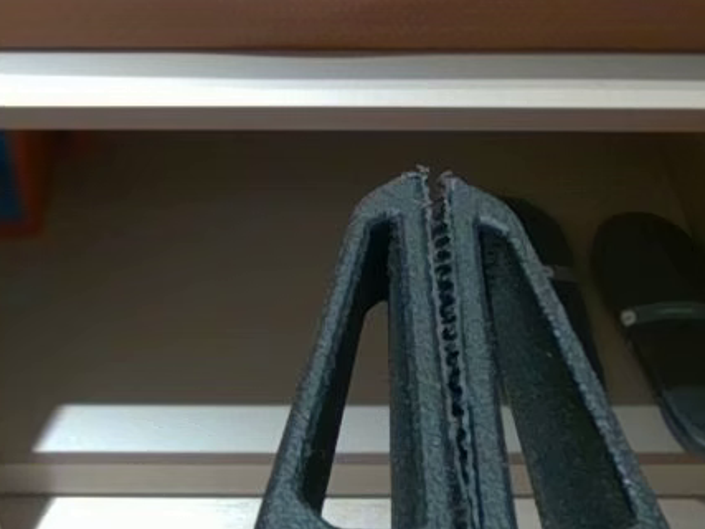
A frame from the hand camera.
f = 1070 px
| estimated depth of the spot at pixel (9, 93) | 64.8 centimeters |
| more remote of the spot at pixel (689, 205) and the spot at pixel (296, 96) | the spot at pixel (689, 205) |
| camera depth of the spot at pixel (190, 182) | 110.4 centimeters |
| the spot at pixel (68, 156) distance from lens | 112.1 centimeters |
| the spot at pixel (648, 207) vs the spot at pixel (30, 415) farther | the spot at pixel (648, 207) |
